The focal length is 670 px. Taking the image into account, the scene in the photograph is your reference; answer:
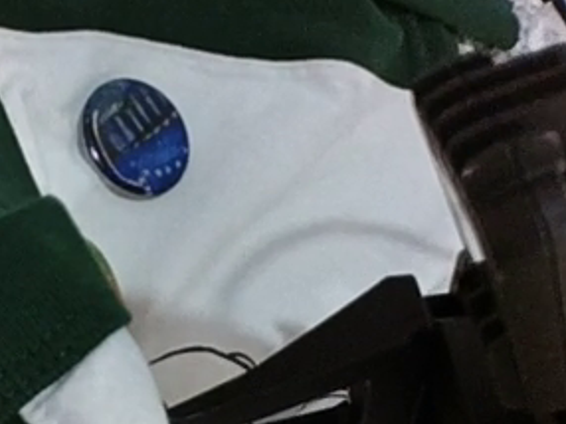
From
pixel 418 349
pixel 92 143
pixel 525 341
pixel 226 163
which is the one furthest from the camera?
pixel 226 163

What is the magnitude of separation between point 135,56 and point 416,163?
152 millimetres

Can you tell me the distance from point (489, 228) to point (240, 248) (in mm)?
180

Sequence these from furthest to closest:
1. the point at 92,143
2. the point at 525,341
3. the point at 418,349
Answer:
the point at 92,143 > the point at 418,349 > the point at 525,341

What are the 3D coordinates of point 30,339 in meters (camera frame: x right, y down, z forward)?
(-0.036, 0.018, 0.092)

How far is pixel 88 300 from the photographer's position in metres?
0.100

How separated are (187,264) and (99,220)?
3.6 cm

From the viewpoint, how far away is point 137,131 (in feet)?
0.757

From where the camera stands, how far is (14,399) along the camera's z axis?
8.6 centimetres

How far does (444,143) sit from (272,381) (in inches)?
3.51

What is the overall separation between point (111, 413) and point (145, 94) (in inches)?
6.44

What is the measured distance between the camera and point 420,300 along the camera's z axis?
0.157 meters

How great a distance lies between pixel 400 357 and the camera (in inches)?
6.06

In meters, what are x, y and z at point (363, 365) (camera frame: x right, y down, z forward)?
(0.019, 0.035, 0.152)

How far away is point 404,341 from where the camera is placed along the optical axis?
0.151 metres

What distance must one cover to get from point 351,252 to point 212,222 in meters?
0.072

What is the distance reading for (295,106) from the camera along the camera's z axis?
0.285 meters

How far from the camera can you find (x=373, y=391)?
0.525 ft

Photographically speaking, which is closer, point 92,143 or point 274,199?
point 92,143

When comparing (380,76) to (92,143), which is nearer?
(92,143)

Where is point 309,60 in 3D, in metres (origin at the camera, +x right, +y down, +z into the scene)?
(0.013, -0.067, 0.296)

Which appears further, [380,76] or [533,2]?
[533,2]

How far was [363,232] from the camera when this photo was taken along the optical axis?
0.973 ft
